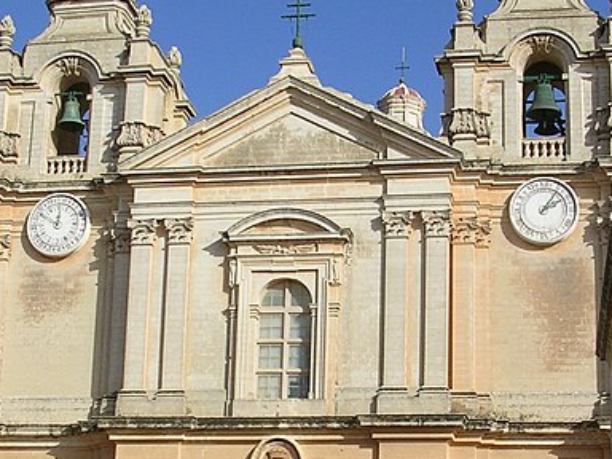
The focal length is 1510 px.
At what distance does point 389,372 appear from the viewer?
36089 mm

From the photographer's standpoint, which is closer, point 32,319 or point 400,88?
point 32,319

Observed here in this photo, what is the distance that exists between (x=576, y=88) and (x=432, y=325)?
7.17 metres

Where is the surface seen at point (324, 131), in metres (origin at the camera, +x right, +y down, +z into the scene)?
(0.47, -2.48, 38.64)

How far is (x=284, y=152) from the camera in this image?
1526 inches

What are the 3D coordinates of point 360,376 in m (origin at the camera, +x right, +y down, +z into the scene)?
(1.33, 3.56, 36.46)

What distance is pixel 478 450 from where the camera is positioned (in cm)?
3542

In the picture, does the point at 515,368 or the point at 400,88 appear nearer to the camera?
the point at 515,368

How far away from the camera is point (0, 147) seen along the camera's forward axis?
40.8 meters

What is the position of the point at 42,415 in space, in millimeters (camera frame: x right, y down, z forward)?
(-6672, 4703, 38421)

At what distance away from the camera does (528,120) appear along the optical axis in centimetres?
3870

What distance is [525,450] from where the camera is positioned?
35458 mm

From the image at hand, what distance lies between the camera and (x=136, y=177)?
38.7 metres

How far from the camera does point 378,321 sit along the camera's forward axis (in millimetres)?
36734

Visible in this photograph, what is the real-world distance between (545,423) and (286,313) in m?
6.98

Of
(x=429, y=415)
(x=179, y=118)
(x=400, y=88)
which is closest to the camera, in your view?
(x=429, y=415)

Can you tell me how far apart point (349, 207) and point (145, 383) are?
21.8ft

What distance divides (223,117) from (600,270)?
10.3 m

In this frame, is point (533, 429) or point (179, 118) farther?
point (179, 118)

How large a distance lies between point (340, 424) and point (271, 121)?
27.2ft

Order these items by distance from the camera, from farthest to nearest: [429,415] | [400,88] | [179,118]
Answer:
[400,88], [179,118], [429,415]

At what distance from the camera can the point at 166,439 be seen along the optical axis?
119 feet

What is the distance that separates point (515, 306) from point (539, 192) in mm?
2905
